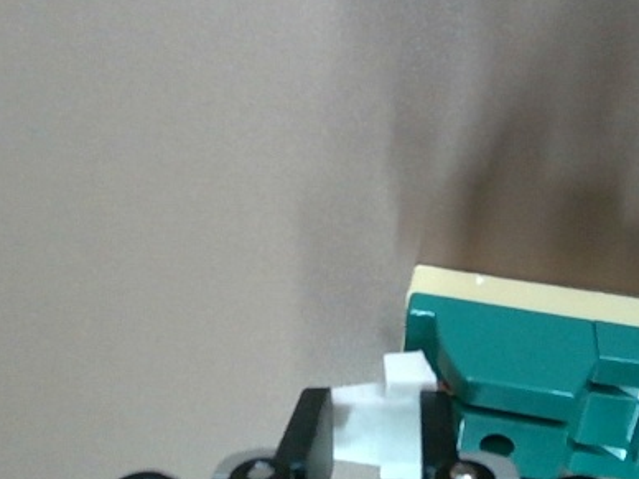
In this image, is the spot at pixel (521, 173) over 310 millimetres away from the camera? (Y/N) -> N
Need to know the nearer one: the spot at pixel (170, 292) or the spot at pixel (298, 183). -> spot at pixel (298, 183)
Is distance camera to the spot at pixel (168, 354) smaller than 100 millimetres? (Y/N) -> N
Tell which is farther away: the spot at pixel (636, 354) or the spot at pixel (168, 63). -> spot at pixel (168, 63)
For the log: distance between the spot at pixel (298, 183) and the spot at pixel (636, 354), in millimetres? -> 105
